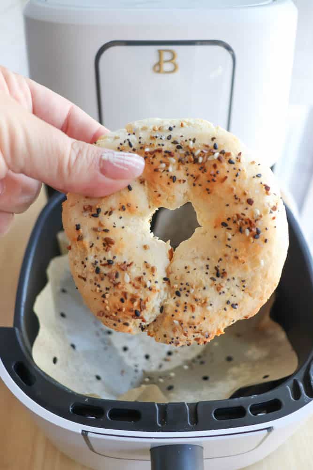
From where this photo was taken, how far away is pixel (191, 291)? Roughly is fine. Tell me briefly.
Approximately 0.32 meters.

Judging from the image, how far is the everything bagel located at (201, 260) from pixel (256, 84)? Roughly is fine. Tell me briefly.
Approximately 0.17 meters.

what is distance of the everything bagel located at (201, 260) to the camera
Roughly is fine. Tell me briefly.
0.33 meters or so.

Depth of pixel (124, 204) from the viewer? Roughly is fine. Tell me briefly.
About 0.32 meters from the camera.

